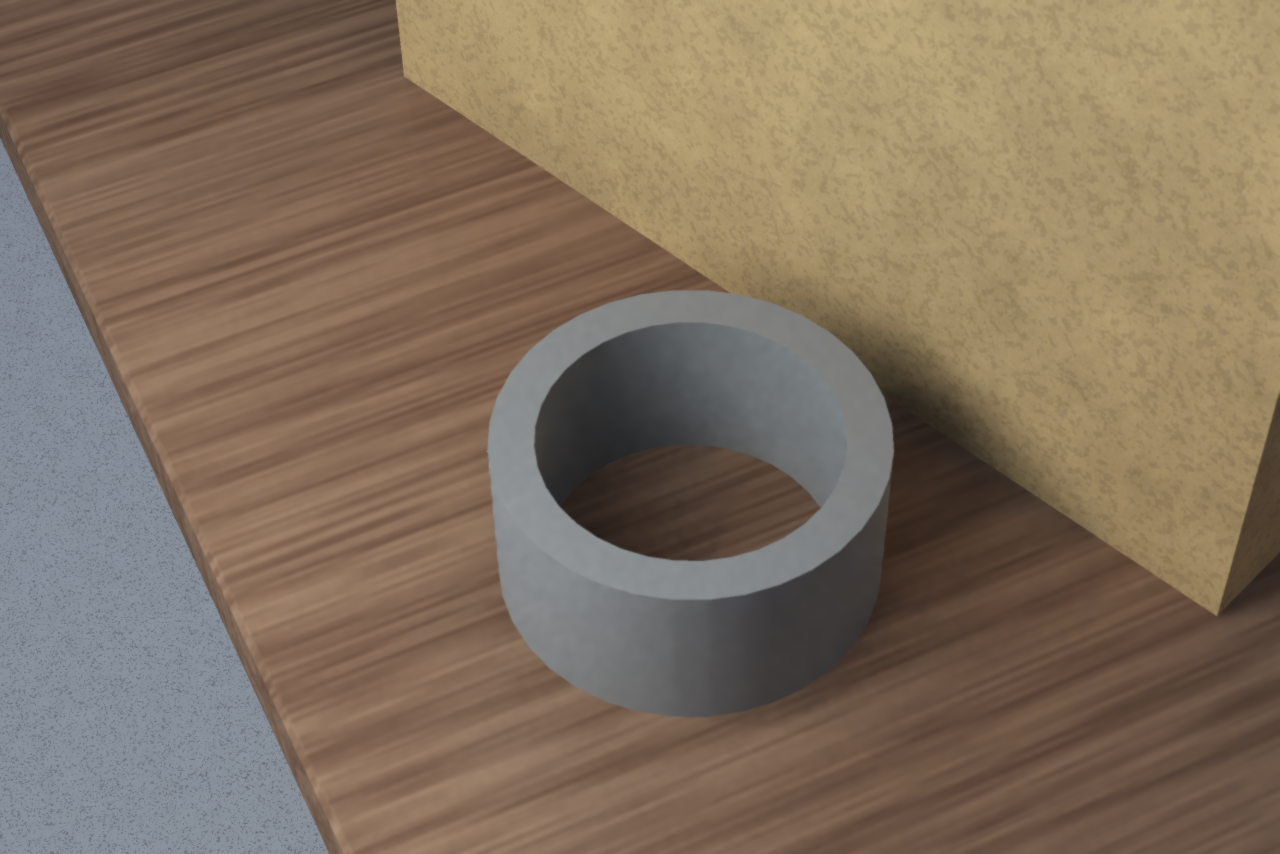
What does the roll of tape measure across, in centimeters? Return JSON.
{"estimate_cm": 9.4}

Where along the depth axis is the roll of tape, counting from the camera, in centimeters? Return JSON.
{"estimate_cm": 65.0}

